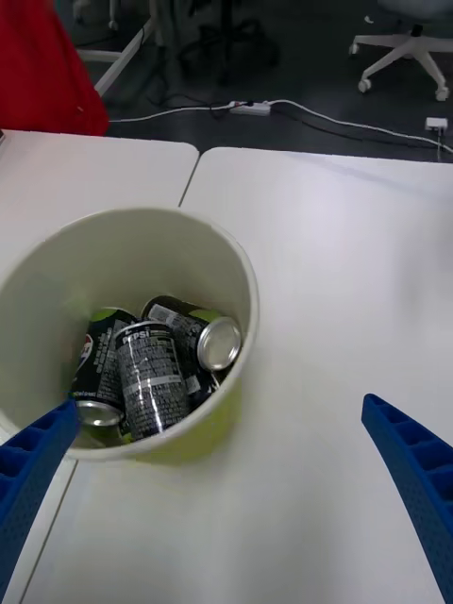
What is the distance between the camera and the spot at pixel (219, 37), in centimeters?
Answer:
approx. 244.0 cm
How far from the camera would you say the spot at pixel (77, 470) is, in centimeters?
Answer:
approx. 43.2 cm
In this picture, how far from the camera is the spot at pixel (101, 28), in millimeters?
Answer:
approx. 2811 mm
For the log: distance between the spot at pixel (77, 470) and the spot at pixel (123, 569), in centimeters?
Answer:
approx. 11.7 cm
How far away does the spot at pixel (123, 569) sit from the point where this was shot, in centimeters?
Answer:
approx. 37.6 cm
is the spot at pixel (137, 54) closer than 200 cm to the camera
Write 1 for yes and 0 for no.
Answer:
0
